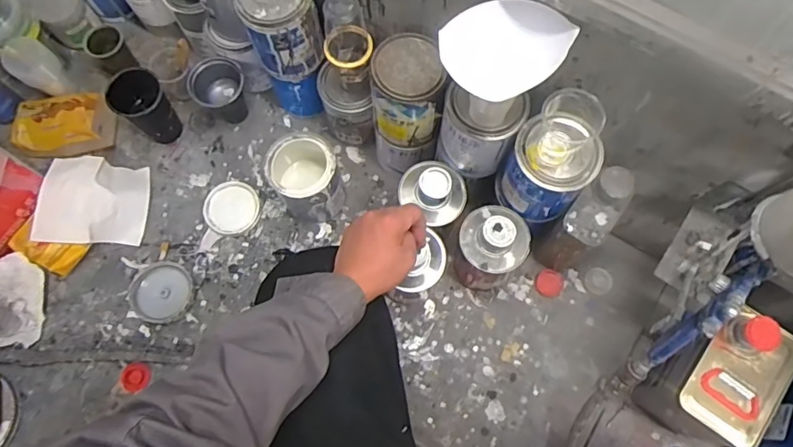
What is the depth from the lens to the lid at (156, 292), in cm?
85.3
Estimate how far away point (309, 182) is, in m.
0.797
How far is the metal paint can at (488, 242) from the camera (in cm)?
79.1
